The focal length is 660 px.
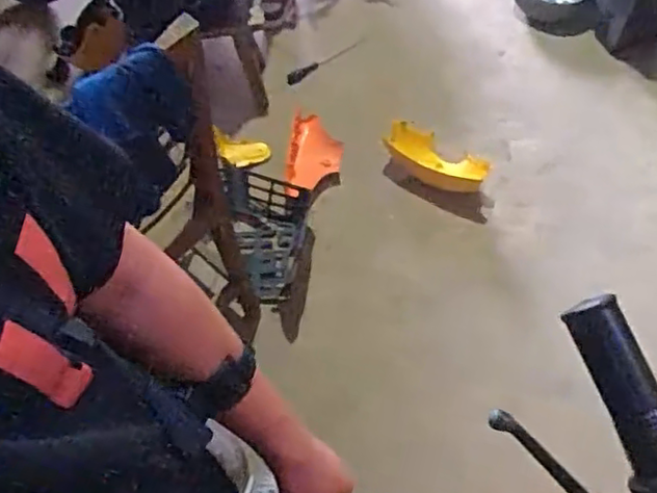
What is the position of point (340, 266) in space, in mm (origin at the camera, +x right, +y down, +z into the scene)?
(31, 52, 1708)

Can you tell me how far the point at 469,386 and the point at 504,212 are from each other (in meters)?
0.503

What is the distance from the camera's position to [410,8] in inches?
86.87

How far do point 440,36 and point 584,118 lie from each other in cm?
54.6

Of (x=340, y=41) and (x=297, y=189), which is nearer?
(x=297, y=189)

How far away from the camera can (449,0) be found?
2223mm

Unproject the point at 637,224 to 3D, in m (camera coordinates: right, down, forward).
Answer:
(0.855, -0.062, 1.826)

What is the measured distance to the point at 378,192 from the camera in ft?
6.108

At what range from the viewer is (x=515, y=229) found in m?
1.726

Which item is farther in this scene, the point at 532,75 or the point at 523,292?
the point at 532,75

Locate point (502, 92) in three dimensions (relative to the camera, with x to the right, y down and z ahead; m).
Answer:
(0.529, -0.469, 2.006)

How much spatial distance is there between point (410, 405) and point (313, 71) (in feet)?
3.653

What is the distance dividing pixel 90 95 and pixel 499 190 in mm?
1304

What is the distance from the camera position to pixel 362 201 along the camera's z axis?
1.850 m

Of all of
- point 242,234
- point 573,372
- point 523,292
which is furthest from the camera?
point 242,234

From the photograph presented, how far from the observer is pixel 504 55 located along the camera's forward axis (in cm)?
208.5

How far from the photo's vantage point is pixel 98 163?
999 millimetres

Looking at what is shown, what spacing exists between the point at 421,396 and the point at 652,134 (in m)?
1.004

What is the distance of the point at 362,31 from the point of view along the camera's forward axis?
218.7 cm

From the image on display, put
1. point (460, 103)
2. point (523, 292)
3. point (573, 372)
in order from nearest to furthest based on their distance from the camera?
1. point (573, 372)
2. point (523, 292)
3. point (460, 103)

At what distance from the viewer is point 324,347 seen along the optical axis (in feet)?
5.226

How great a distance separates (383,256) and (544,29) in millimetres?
1055

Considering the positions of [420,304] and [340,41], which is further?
[340,41]
